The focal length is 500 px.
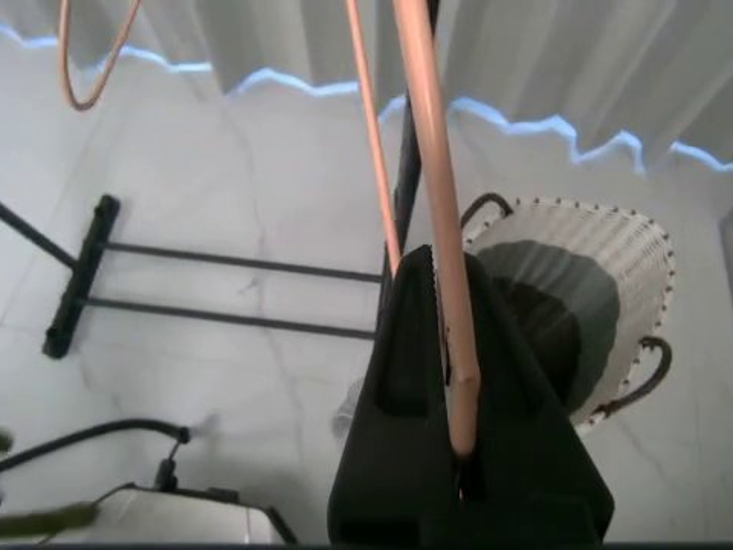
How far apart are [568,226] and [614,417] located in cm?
52.9

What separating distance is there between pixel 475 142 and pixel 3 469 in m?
1.339

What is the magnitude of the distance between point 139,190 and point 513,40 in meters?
0.993

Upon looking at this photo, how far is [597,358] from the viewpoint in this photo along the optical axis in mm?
870

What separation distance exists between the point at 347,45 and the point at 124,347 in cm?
91.0

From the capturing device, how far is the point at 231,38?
1275 millimetres

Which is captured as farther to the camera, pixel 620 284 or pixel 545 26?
pixel 545 26

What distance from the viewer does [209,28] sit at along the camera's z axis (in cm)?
122.3

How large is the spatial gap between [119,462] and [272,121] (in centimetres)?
91.2

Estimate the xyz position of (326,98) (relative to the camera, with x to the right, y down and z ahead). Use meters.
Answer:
(-0.114, -0.500, 1.407)

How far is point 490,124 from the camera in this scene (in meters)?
1.379

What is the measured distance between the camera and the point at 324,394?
1.110 meters

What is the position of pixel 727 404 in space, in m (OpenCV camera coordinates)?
(0.853, 0.305, 1.111)

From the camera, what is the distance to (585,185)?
1319 mm

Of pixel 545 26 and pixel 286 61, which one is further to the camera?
pixel 286 61

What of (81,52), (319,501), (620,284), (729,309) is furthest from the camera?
(81,52)

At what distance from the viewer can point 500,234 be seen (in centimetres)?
86.3

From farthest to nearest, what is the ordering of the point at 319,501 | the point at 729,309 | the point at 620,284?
the point at 729,309 → the point at 319,501 → the point at 620,284

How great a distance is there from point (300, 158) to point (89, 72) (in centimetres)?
65.8

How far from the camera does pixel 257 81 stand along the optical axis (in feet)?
4.656

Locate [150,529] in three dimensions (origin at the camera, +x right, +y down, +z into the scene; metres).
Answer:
(-0.323, 0.381, 0.753)

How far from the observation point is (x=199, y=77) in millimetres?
1426

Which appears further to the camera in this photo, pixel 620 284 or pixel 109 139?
pixel 109 139
